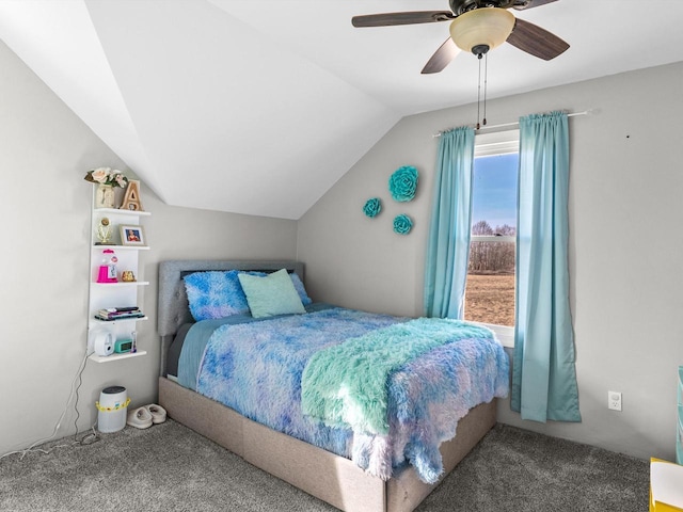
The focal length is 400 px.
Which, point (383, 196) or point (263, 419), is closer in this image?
point (263, 419)

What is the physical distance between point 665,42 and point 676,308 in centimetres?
151

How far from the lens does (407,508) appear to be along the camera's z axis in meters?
1.76

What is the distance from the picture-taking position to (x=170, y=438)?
2.54 meters

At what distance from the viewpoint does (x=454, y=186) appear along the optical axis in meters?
3.16

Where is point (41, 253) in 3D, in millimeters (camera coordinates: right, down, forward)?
(-1803, -16, 2404)

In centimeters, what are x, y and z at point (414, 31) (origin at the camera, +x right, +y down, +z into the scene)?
(39, -121, 216)

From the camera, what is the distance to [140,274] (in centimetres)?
291

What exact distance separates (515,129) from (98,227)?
9.88 feet

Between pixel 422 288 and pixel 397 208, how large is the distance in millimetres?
735

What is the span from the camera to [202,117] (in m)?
2.59

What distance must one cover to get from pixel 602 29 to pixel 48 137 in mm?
3194

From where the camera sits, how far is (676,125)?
7.88 ft

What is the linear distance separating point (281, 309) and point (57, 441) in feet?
5.30

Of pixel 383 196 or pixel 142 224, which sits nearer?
pixel 142 224

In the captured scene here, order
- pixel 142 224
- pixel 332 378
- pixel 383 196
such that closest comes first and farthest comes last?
pixel 332 378
pixel 142 224
pixel 383 196

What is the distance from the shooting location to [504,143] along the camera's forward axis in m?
3.08

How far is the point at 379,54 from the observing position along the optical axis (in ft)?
8.02

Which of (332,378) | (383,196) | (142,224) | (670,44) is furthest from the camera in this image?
(383,196)

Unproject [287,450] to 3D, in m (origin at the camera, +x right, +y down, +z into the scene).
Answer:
(-0.27, 0.99, 2.03)

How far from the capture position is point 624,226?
2.54 meters

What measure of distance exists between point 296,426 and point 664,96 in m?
2.89

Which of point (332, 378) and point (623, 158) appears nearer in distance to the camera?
point (332, 378)
